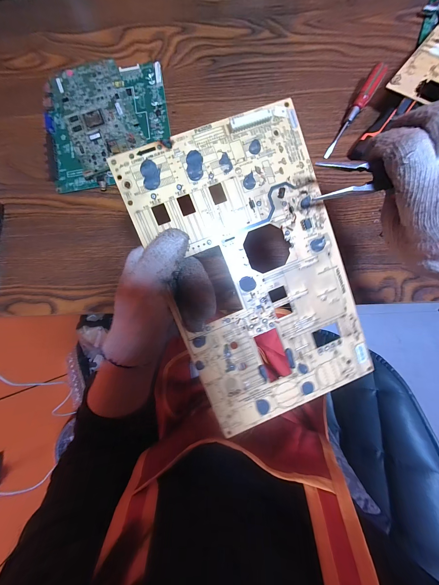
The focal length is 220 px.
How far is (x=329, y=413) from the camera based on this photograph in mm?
562

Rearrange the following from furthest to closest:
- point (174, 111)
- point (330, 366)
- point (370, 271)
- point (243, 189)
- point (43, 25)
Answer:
point (43, 25) > point (174, 111) > point (370, 271) > point (330, 366) > point (243, 189)

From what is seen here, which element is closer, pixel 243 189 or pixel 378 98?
pixel 243 189

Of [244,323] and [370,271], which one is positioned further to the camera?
[370,271]

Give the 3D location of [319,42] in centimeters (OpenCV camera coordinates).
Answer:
(15.4, -38.7, 33.3)

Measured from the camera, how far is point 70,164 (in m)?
0.324

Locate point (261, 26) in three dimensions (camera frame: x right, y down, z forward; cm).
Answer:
(6.7, -42.2, 34.2)

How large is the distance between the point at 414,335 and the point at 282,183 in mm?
1146

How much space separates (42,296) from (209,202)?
29.6 centimetres

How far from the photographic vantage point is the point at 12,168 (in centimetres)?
32.8

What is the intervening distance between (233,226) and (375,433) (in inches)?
21.85

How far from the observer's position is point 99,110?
323 millimetres

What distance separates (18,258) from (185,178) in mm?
311

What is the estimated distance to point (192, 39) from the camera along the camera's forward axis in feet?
1.127

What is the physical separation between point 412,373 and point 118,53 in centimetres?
146.6

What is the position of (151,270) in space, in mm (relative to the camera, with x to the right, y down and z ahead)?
(-53, -17, 167)

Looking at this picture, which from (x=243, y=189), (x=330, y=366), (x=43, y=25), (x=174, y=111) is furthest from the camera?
(x=43, y=25)

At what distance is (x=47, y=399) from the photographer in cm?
74.7

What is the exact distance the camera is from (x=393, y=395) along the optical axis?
17.87 inches

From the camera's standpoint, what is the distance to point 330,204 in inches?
12.29

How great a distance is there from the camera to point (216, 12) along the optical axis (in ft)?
1.144

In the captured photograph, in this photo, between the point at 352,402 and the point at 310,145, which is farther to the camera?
the point at 352,402

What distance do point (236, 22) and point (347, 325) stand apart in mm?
495
